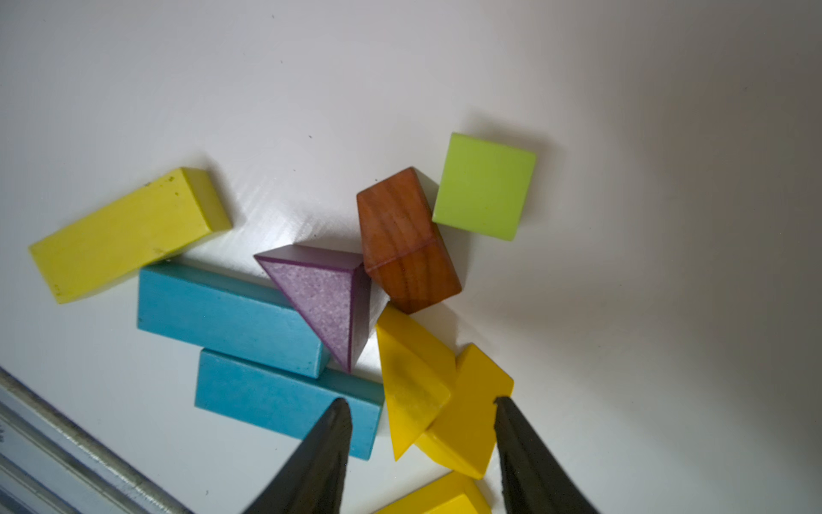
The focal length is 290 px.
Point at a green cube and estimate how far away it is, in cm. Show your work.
Pixel: (486, 174)
Edge pixels: (442, 176), (525, 197)
Apparent size = sqrt((525 - 442)^2 + (197 - 176)^2) = 86 px
Actual size ≈ 3.1 cm
Distance = focal length * actual size / apparent size = 290 * 3.1 / 86 = 10.5 cm
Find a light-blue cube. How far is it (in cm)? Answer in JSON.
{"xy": [221, 313], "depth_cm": 13.4}
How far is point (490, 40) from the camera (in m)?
0.120
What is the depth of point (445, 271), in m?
0.118
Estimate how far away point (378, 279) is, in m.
0.117
